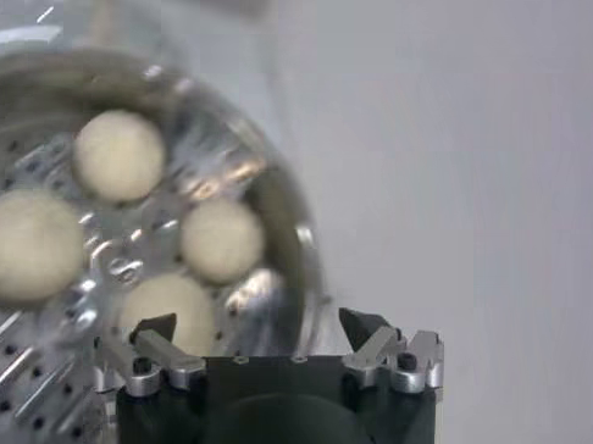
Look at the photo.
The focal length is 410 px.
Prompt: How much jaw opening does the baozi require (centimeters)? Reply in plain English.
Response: It's about 7.2 cm across.

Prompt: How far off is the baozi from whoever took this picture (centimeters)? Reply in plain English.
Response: Maybe 31.7 cm.

